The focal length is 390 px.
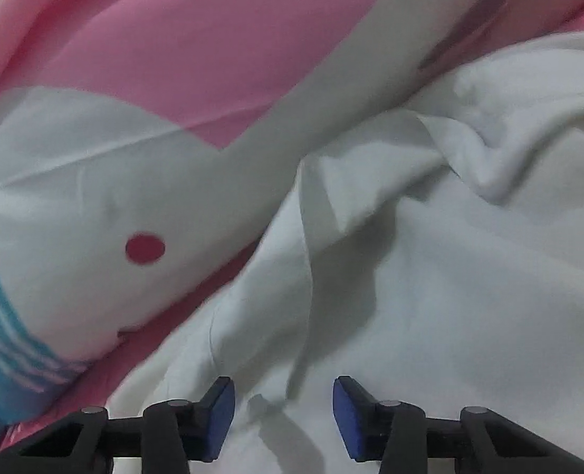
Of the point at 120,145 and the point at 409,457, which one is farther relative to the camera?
the point at 120,145

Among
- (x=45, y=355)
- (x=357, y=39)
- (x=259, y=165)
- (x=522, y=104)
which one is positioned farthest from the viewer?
(x=45, y=355)

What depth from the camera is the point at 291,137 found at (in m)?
0.16

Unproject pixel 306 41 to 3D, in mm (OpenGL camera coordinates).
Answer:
(6, 77, -141)

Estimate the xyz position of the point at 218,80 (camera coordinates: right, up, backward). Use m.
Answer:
(-0.029, 0.063, -0.147)

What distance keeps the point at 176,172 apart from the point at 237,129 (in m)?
0.03

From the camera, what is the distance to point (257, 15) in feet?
0.44

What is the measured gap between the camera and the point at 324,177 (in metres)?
0.16

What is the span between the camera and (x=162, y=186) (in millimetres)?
164

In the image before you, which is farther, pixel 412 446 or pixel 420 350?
pixel 420 350

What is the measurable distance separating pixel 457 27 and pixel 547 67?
0.05 metres

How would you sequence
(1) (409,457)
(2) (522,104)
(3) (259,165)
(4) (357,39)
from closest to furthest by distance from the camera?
(1) (409,457) < (2) (522,104) < (4) (357,39) < (3) (259,165)

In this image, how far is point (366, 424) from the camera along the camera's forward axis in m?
0.09

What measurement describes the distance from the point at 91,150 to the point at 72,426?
5.01 inches

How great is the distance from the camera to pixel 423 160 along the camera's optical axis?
0.15m

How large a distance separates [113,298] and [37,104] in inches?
4.43

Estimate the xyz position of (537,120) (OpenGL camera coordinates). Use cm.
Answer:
(8.2, 4.2, -11.0)

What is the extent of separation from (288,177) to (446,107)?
0.08 metres

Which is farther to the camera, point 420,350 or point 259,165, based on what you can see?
point 259,165

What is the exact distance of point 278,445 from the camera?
0.14m

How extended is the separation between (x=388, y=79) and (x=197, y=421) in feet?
0.49

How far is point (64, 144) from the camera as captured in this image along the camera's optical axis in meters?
0.16

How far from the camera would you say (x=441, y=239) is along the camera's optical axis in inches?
5.20
